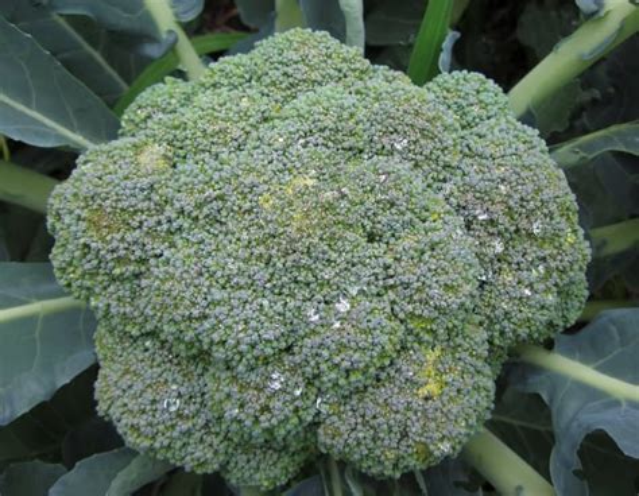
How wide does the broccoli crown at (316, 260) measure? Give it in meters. 0.175 meters
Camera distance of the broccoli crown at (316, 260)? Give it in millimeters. 428 millimeters
